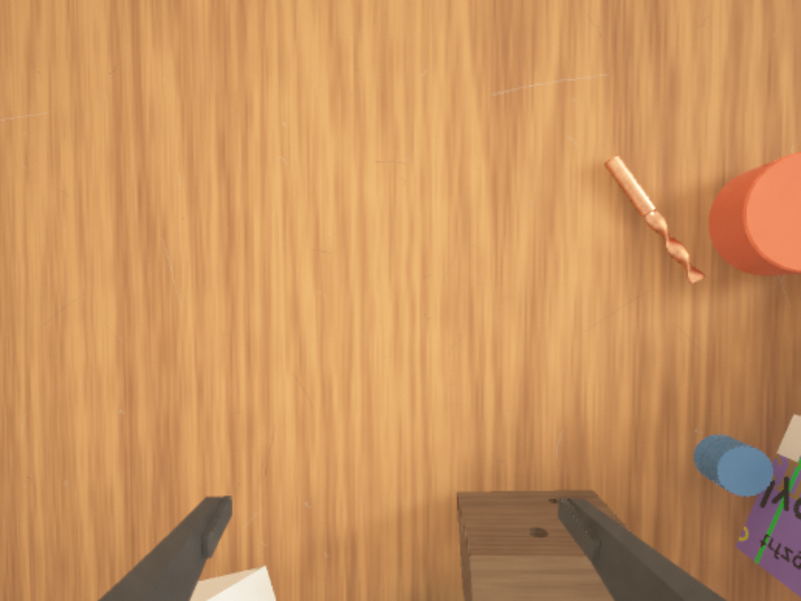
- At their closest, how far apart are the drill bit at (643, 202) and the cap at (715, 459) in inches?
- 2.7 inches
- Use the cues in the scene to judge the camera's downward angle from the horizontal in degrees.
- 88°
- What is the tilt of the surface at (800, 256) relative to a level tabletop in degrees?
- 0°
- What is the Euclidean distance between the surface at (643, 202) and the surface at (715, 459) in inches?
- 4.5 inches
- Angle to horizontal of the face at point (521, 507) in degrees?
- 90°
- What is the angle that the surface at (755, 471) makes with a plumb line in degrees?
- 90°
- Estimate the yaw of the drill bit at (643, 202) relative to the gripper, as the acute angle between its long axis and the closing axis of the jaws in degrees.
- 55°
